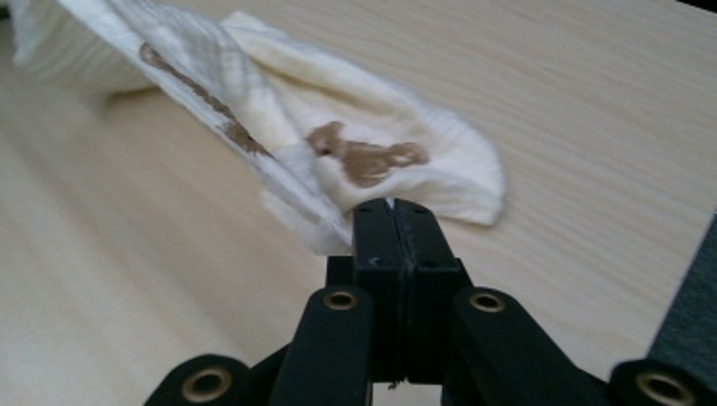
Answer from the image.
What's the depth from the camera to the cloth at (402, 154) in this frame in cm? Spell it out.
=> Twenty-six centimetres.
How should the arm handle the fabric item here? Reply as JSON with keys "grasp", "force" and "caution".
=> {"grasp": "pinch a raised fold or edge between the two fingertips", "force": "light but firm enough that the fabric doesn't slip", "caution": "lift slowly, since it is soft and will change shape, and don't press the fingertips into the tabletop"}
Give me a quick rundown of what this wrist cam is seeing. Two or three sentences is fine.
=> A black two-finger gripper with brass-coloured rings at its joints reaches in from the bottom, its jaws closed or nearly so. Just beyond the tips is a crumpled off-white fabric item with brown patches on it, lying on a light wood-grain surface. A dark area shows past the surface's edge at the right.
